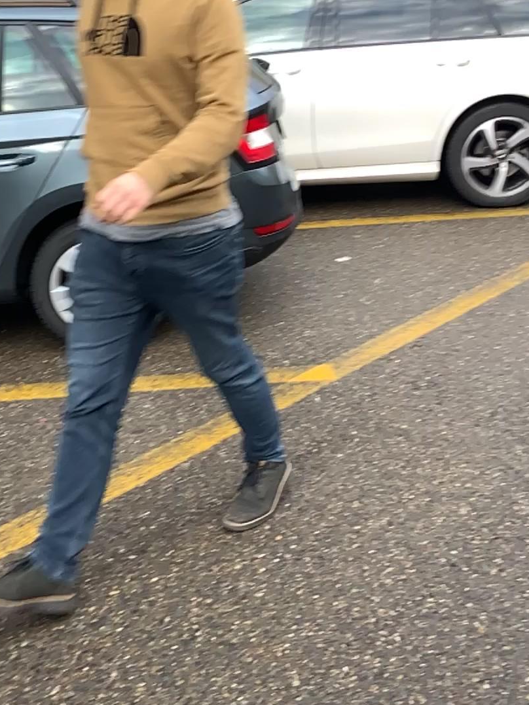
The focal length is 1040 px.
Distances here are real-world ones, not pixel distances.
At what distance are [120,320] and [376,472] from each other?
111cm

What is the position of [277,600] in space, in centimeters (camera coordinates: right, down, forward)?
(3, 63, 275)

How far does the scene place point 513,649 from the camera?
99.8 inches

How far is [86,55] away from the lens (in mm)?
2492

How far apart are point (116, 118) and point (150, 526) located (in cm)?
123

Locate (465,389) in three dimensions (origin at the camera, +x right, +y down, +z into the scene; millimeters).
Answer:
(745, 134, 3921)

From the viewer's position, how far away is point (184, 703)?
7.88ft

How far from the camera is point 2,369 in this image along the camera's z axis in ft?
14.0

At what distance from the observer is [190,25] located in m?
2.37

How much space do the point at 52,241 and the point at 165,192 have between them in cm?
195

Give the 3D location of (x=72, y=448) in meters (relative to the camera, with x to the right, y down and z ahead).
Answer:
(-0.49, 0.24, 2.67)

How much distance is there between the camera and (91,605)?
2.74m

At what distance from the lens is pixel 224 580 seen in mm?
2836

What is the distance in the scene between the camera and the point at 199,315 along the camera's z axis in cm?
270

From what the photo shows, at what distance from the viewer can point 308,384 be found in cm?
402
